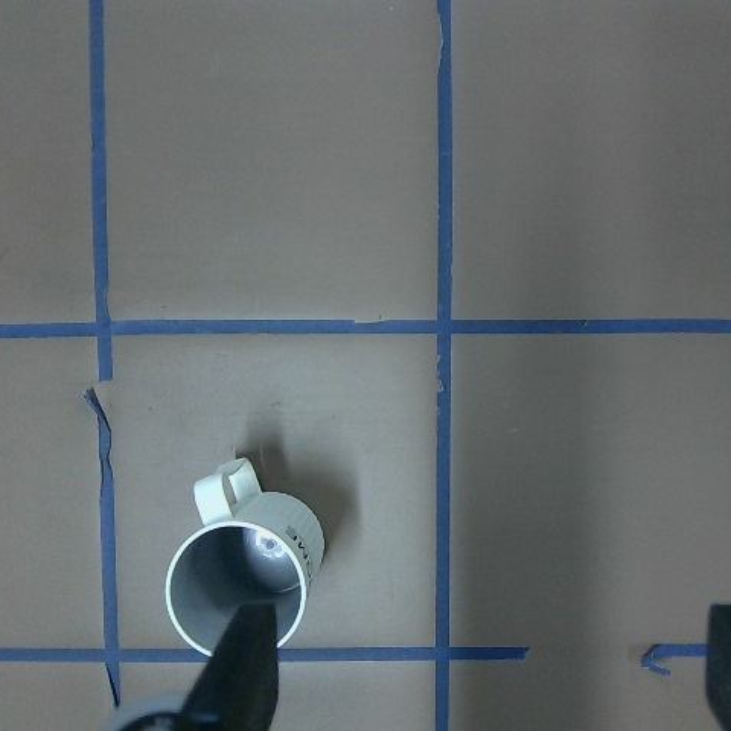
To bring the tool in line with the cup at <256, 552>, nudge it left.
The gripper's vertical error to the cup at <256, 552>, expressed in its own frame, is 11.1 cm down.
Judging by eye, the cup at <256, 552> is 50.6 cm from the camera.
